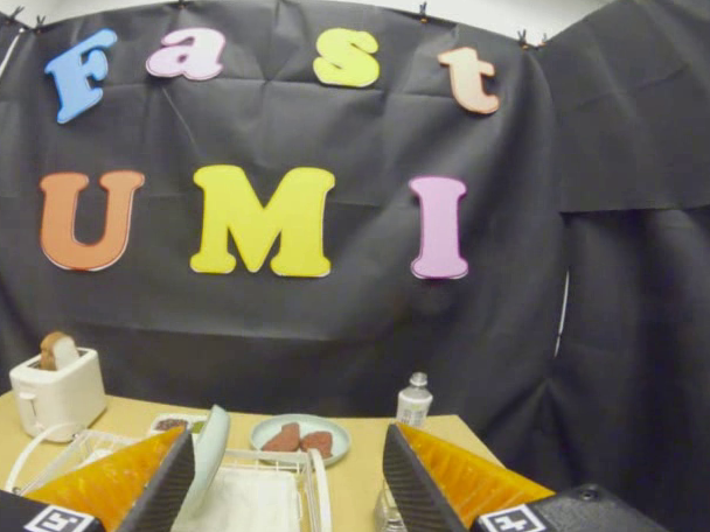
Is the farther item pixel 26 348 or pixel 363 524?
pixel 26 348

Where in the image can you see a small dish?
[174, 425]

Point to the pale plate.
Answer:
(208, 460)

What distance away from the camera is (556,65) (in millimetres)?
962

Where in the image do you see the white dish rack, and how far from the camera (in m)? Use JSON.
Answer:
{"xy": [282, 520], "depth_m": 0.394}

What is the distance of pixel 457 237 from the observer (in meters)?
0.964

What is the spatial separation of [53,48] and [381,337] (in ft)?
4.770

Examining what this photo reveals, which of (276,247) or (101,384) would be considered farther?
(276,247)

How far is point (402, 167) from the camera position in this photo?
955 millimetres

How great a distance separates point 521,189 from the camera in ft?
3.321

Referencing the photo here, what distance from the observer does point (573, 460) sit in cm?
77.1

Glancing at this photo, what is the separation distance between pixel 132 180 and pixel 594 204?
48.76 inches

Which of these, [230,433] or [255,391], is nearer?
[230,433]

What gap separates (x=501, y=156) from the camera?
98.8 centimetres

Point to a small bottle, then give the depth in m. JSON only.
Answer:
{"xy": [413, 400], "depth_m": 0.587}

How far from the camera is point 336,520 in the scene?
0.425m

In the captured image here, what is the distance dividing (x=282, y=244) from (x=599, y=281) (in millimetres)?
857

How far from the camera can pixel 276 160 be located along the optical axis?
34.94 inches

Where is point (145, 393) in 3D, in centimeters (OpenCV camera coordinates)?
(-52.5, 37.5, 79.9)

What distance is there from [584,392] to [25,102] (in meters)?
1.870

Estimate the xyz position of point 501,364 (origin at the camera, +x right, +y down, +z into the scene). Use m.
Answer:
(0.425, 0.308, 0.977)

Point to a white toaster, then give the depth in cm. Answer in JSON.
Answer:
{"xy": [56, 393], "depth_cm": 45.0}

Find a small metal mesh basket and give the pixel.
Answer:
(389, 530)
